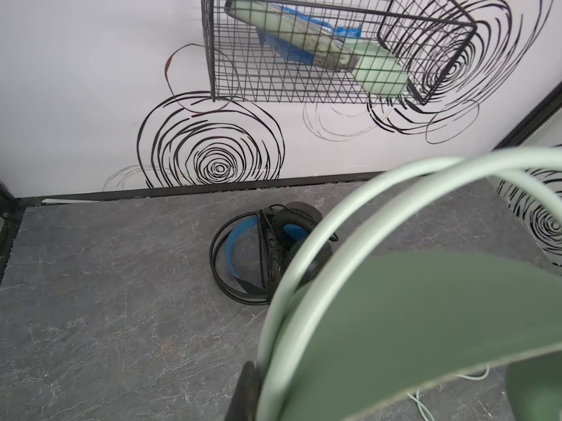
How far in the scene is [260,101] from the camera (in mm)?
510

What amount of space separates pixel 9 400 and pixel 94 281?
0.575 ft

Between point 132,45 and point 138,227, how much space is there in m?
0.295

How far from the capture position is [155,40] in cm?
39.6

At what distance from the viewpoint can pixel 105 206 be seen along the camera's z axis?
0.527 metres

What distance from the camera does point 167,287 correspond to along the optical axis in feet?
1.510

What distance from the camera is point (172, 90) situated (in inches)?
18.10

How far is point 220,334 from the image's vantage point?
433 millimetres

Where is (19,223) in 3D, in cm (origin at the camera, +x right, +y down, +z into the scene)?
(-50.2, 2.4, 48.2)

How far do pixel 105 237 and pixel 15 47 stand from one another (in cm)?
29.5

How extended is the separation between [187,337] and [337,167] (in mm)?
498

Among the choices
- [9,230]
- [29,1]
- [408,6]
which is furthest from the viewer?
[9,230]

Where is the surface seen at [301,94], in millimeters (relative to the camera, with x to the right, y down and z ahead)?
(37, -206, 520)

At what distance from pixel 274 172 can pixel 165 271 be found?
1.086 feet

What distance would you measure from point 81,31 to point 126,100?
0.341 feet

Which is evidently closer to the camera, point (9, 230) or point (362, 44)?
point (362, 44)

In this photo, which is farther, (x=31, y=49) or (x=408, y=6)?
(x=408, y=6)

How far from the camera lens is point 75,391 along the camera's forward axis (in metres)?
0.358

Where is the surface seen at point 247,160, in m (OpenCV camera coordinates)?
(-0.079, -0.107, 0.614)

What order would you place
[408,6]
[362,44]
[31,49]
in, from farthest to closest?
[408,6] → [31,49] → [362,44]

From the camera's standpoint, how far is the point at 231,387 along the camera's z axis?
0.394 meters

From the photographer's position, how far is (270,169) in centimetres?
64.8

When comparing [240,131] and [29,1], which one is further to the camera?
[240,131]
